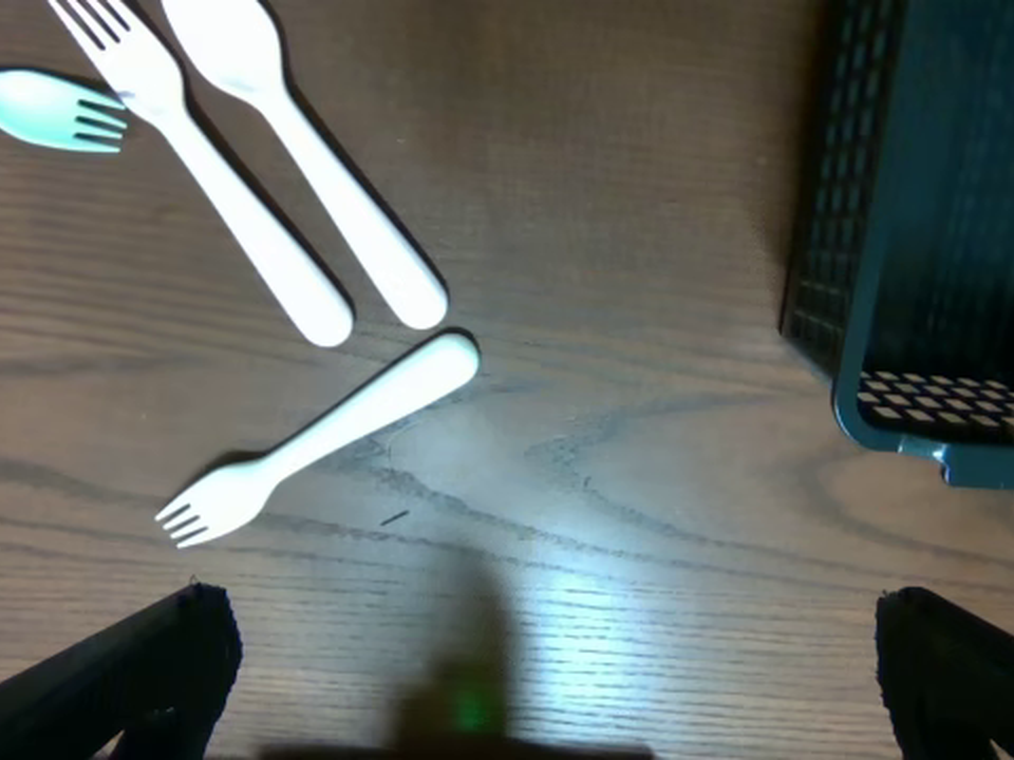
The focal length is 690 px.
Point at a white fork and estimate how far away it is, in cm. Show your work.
Pixel: (224, 499)
Opposite edges: (169, 535), (472, 342)
Size in the image = √((472 − 169)² + (535 − 342)²) = 359 px
Actual size ≈ 16.1 cm
Depth = focal length × actual size / size in the image = 690 × 16.1 / 359 = 30.9 cm
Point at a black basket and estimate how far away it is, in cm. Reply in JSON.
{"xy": [1002, 298], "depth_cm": 29.5}
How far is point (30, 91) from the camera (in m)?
0.255
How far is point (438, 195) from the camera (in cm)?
27.6
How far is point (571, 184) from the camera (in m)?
0.278
